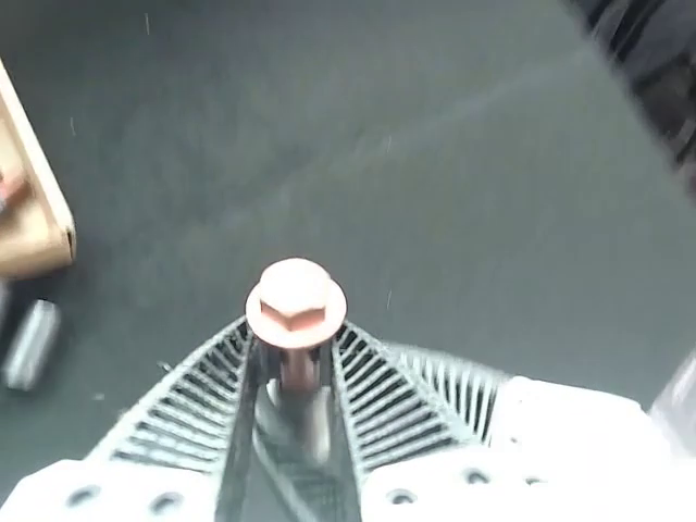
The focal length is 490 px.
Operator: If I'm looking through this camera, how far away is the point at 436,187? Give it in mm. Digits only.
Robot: 391
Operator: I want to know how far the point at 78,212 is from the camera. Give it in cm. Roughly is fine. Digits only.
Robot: 28
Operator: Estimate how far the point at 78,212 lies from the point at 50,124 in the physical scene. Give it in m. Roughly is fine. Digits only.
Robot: 0.06
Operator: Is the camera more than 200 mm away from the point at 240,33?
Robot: yes
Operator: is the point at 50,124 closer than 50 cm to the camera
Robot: yes
